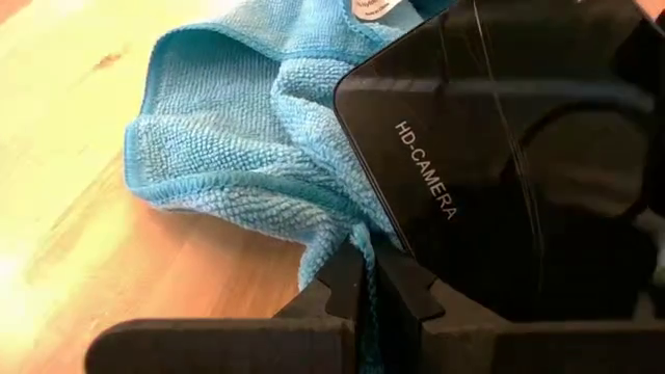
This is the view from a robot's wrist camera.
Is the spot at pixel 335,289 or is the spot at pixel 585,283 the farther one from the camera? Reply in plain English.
Of the pair the spot at pixel 335,289 and the spot at pixel 585,283, the one farther out is the spot at pixel 585,283.
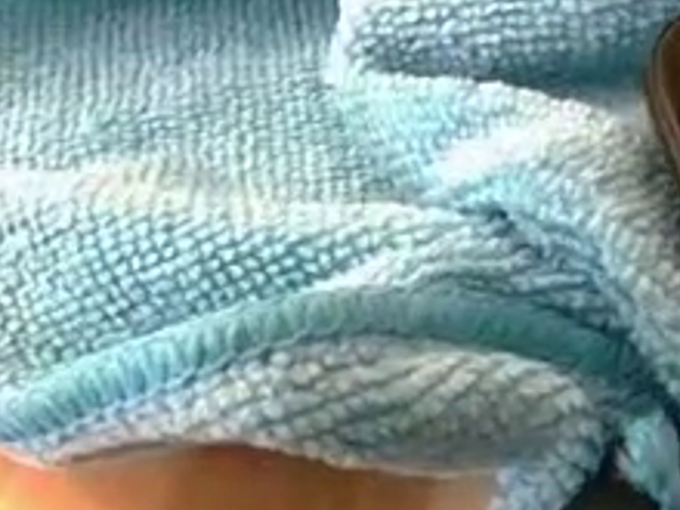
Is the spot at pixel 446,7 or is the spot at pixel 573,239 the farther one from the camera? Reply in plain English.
Of the pair the spot at pixel 446,7 and the spot at pixel 573,239, the one farther out is the spot at pixel 446,7.
